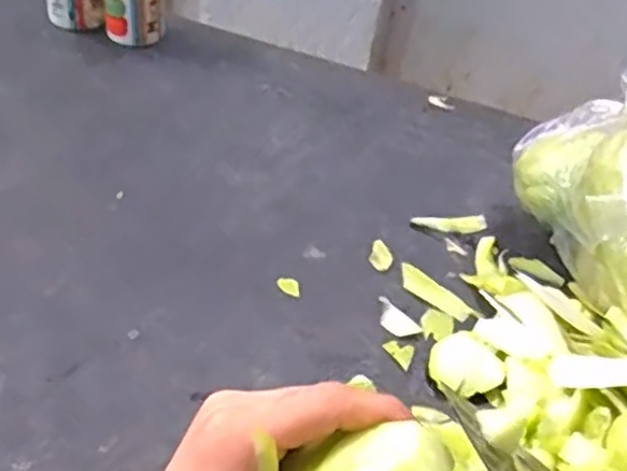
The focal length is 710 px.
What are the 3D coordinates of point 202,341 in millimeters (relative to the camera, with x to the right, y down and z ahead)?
(-78, 75, 492)

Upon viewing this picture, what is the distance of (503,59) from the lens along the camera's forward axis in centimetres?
146.1

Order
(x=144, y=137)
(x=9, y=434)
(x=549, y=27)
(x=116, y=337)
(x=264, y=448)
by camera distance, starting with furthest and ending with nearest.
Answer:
(x=549, y=27) → (x=144, y=137) → (x=116, y=337) → (x=9, y=434) → (x=264, y=448)

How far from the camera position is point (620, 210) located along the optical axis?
0.45 meters

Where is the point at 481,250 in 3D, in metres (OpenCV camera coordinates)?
(0.143, 0.013, 0.611)

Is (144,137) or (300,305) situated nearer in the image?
(300,305)

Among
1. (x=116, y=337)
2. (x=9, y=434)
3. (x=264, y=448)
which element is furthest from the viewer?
(x=116, y=337)

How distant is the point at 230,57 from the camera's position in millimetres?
825

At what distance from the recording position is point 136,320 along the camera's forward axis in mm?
504

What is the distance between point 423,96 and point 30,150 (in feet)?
1.38

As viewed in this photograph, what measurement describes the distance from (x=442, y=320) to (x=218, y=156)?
0.27m

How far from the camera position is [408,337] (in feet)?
1.70

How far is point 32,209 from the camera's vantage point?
59.0cm

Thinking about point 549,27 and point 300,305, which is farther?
point 549,27

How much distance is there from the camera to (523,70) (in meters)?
1.46

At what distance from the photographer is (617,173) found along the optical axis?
0.47m

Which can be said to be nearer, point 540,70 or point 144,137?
point 144,137

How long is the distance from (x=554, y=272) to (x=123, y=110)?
0.44 meters

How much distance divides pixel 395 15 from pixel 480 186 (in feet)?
2.79

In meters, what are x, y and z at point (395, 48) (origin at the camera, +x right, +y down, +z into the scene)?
(0.166, -0.382, 1.486)

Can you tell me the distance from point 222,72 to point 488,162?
30.9 centimetres

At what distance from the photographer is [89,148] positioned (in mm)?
657

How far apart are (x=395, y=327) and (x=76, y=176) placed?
313 millimetres
